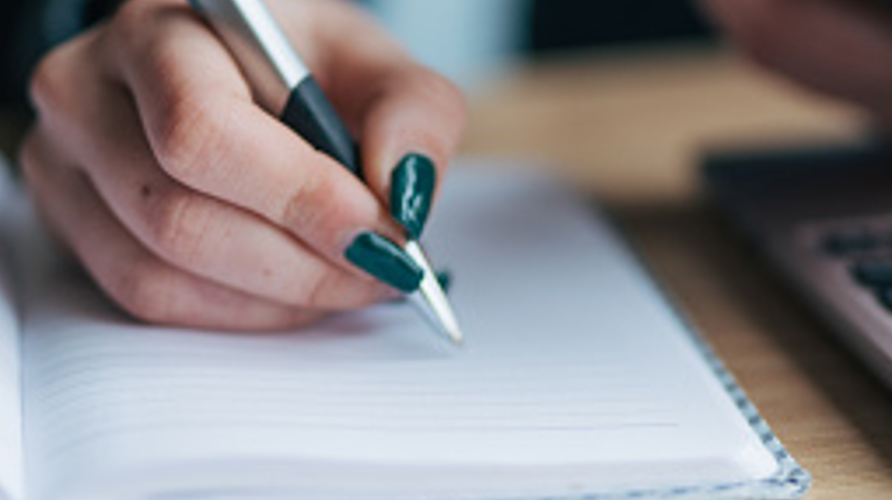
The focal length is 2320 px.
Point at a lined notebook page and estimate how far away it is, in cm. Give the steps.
Location: (390, 382)
Opposite edges: (26, 417), (697, 354)
Apparent span = sqrt((697 - 26)**2 + (417 - 354)**2) = 674 px
Physical span ~ 13.7 cm
Distance from the camera = focal length * physical span / apparent span = 2320 * 13.7 / 674 = 47.2 cm
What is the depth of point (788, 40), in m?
0.648
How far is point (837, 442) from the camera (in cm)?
48.7
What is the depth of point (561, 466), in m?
0.450
